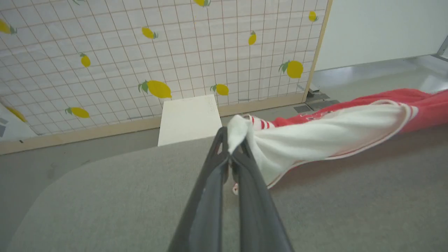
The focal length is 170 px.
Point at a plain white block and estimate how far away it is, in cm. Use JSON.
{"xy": [189, 118], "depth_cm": 64.4}
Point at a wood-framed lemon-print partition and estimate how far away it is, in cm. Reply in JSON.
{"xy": [174, 52], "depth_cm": 61.2}
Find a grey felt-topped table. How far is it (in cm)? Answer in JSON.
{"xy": [104, 203], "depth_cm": 20.0}
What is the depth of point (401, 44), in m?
0.99
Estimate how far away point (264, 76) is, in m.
0.75
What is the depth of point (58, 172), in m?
0.68
